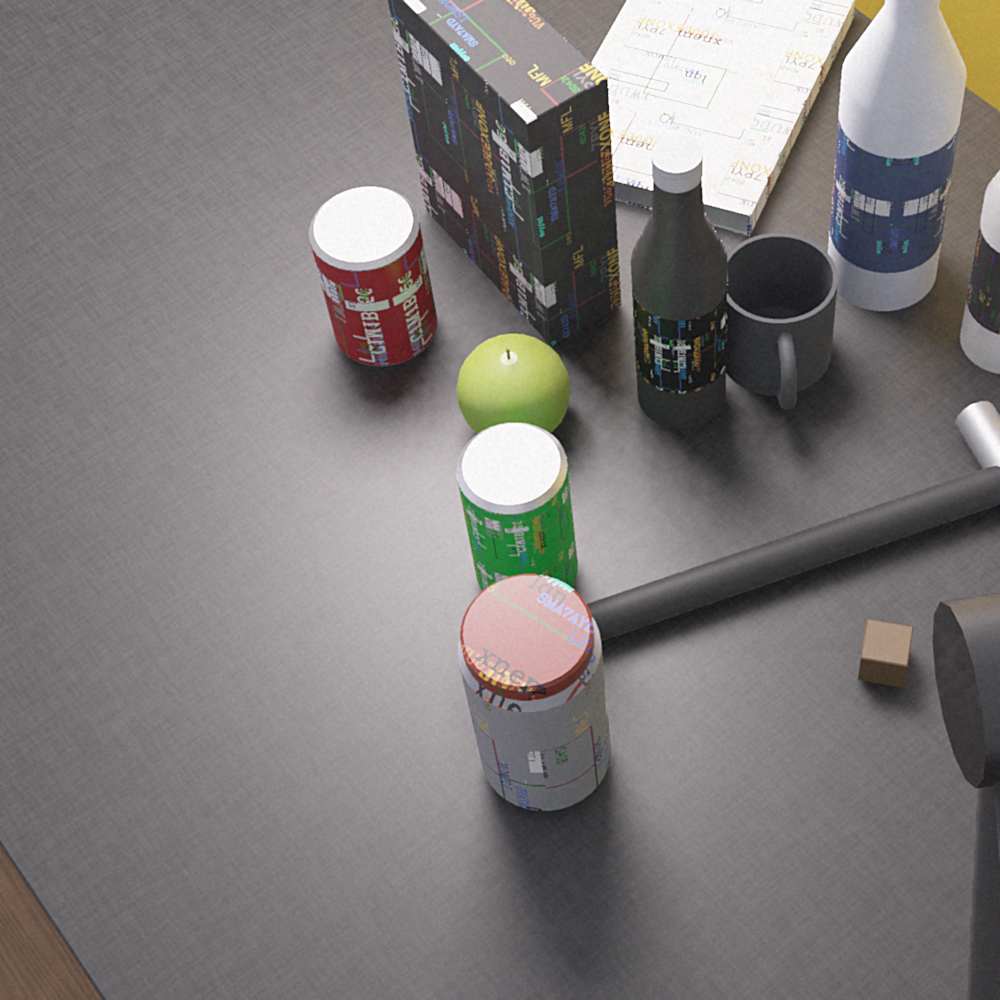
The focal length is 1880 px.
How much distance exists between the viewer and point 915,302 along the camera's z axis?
51.34 inches

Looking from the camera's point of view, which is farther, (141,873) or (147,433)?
(147,433)

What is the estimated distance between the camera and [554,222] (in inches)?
47.90

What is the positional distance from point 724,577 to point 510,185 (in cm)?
28.8

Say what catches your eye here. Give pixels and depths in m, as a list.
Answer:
- can (374, 275): 1.233 m
- cube (885, 653): 1.124 m

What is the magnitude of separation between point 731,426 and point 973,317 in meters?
0.17

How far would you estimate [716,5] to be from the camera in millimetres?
1457

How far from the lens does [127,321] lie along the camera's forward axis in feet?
4.47

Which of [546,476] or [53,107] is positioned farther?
[53,107]

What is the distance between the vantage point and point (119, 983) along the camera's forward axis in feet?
3.55

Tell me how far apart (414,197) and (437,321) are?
122 millimetres

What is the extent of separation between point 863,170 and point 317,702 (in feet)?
1.59

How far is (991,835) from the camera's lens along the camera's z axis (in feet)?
2.24

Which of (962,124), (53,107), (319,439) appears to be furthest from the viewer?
(53,107)

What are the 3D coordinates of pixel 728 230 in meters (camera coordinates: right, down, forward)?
(0.165, -0.195, 1.357)

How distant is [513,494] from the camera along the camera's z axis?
3.603ft

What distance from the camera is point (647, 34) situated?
4.746 ft

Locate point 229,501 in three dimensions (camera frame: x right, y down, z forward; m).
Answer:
(-0.182, 0.001, 1.264)
